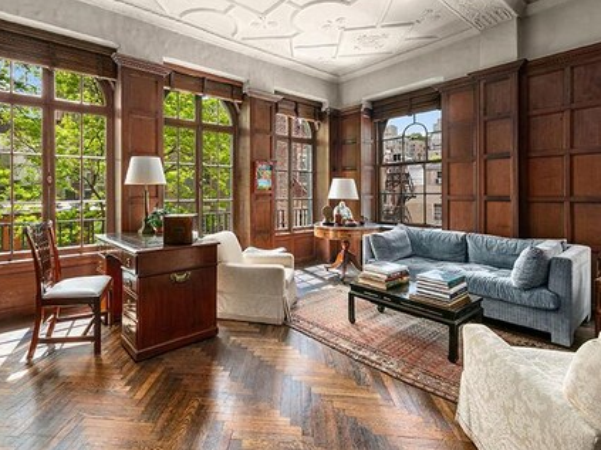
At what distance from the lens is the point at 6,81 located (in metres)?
3.16

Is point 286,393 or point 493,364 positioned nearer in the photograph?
point 493,364

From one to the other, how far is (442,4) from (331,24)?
1223 mm

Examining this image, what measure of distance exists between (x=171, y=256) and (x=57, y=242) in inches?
71.8

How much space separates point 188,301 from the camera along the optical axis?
2917 millimetres

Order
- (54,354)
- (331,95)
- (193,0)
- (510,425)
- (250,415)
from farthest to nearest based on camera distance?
(331,95)
(193,0)
(54,354)
(250,415)
(510,425)

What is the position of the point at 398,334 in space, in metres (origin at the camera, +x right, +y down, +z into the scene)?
(0.82, 0.93, 3.36)

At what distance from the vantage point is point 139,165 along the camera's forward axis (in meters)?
3.17

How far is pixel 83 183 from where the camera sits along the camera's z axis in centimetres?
373

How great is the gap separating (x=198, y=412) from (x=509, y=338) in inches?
108

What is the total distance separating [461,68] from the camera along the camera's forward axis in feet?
16.2

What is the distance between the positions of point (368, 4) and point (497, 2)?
130cm

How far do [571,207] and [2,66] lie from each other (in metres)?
6.06

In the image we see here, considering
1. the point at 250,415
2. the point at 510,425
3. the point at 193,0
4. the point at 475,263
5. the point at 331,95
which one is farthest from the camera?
the point at 331,95

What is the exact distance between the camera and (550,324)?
337 cm

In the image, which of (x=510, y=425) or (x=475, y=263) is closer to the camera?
(x=510, y=425)

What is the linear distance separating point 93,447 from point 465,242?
14.0ft

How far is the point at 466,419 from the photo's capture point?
2075 millimetres

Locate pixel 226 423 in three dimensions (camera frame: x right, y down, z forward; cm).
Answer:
(-42, 108, 204)

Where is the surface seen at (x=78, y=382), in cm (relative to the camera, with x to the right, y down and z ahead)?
(-148, 104, 232)

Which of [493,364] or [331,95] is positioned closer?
[493,364]

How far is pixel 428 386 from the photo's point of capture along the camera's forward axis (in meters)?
2.53

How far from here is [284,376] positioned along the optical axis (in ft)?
8.44
